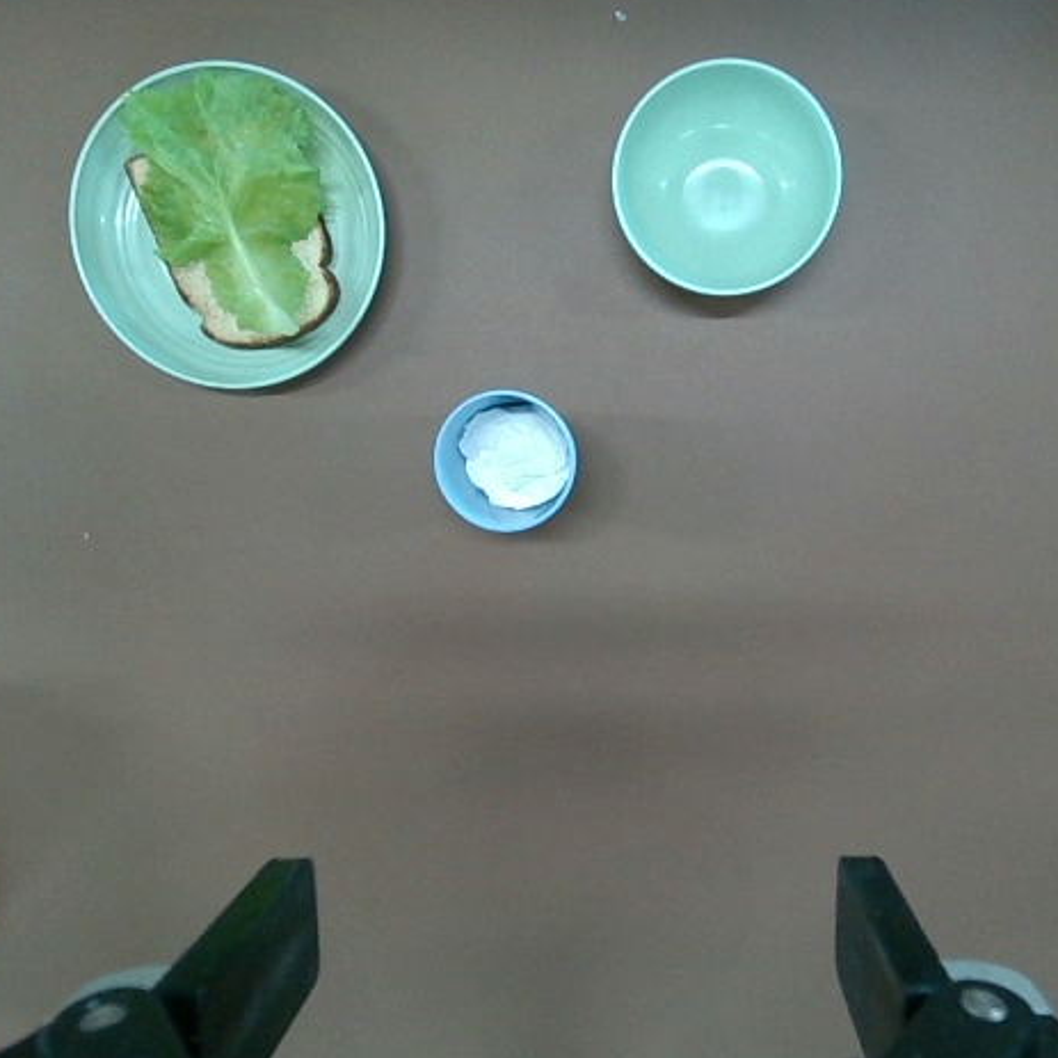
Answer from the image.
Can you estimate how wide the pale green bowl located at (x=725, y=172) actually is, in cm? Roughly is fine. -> approx. 13 cm
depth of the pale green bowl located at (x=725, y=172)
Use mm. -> approx. 557 mm
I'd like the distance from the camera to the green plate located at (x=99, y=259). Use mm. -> approx. 562 mm
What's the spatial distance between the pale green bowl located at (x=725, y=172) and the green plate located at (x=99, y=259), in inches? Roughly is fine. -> approx. 16 in
